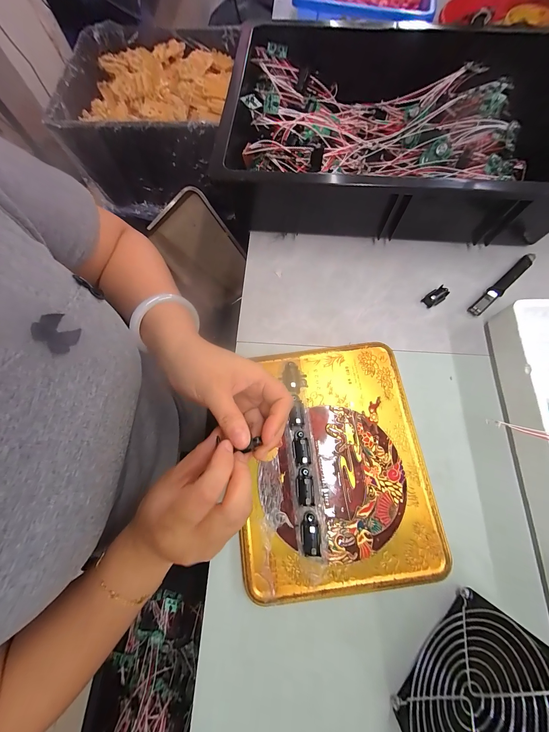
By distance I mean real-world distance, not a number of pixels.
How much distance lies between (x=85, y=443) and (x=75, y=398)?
0.031m

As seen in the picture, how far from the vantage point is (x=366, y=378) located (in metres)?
0.302

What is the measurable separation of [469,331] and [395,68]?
1.489ft

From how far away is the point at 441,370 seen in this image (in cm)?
31.7

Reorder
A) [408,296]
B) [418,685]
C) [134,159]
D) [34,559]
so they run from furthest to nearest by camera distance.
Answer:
[134,159], [408,296], [418,685], [34,559]

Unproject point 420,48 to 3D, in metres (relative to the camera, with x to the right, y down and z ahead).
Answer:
(0.216, -0.472, 0.394)

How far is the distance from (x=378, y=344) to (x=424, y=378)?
6.9 centimetres

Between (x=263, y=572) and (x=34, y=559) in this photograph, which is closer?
(x=34, y=559)

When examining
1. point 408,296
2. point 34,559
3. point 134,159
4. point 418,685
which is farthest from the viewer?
point 134,159

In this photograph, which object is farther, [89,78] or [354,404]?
[89,78]

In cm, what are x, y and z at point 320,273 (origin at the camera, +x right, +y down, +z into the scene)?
(6.2, -12.4, 35.9)

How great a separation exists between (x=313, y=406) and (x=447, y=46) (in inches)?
21.80

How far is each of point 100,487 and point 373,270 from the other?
378mm

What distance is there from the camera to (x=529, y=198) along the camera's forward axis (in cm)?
27.8

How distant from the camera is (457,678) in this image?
197 mm

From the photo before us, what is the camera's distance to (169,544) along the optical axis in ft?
0.534

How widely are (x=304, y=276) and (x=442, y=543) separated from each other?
331mm

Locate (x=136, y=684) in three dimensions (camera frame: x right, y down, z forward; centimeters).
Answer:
(-28.2, 65.3, 54.3)

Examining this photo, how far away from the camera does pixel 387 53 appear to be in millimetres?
408

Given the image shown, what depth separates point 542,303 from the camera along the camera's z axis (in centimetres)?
28.7

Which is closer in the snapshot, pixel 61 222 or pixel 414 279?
pixel 61 222

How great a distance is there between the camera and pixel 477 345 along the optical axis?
0.324 m

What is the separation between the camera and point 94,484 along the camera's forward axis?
180 millimetres
